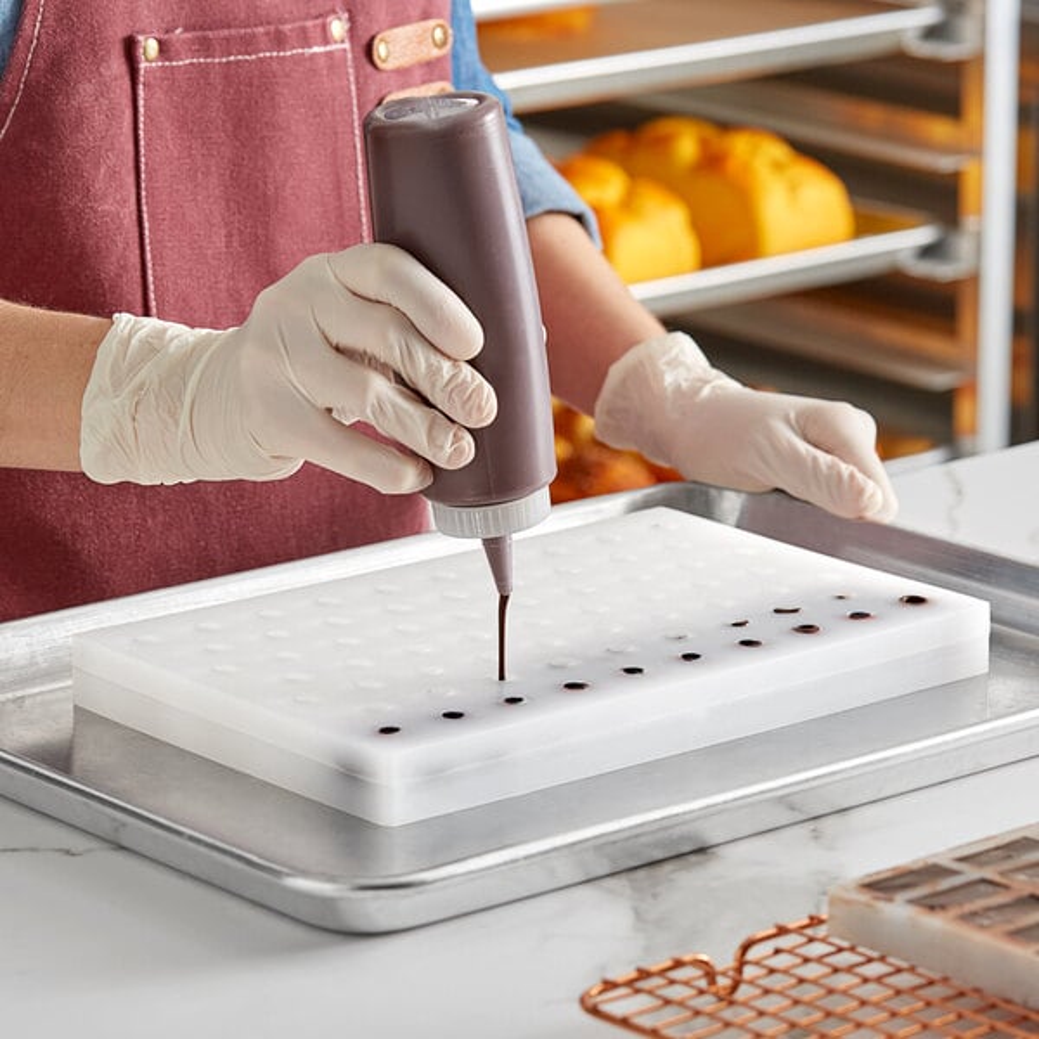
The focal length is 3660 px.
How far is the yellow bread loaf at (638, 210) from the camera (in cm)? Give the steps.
Edge pixels: (583, 151), (653, 281)
Physical span ~ 23.0 cm
Span in the image = sqrt((653 - 583)**2 + (281 - 151)**2) = 148 px
Depth = focal length * physical span / span in the image = 3660 * 23.0 / 148 = 568.8 cm
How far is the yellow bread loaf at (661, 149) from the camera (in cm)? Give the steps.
Edge pixels: (587, 152), (719, 129)
Physical span ~ 22.3 cm
Span in the image = sqrt((719 - 587)**2 + (152 - 129)**2) = 134 px
Depth = focal length * physical span / span in the image = 3660 * 22.3 / 134 = 609.1 cm
